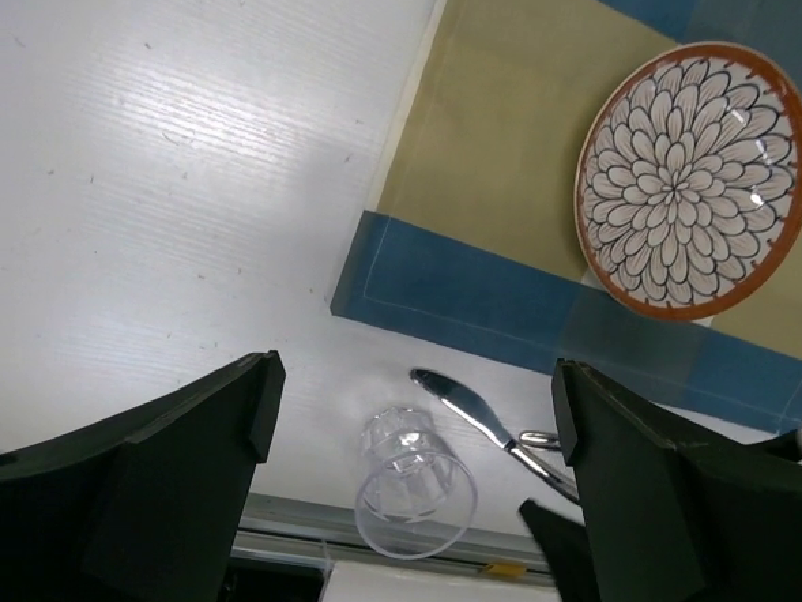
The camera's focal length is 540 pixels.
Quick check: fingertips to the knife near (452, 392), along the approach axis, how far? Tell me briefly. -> About 14.3 cm.
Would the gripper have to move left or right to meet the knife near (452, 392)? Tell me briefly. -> Right!
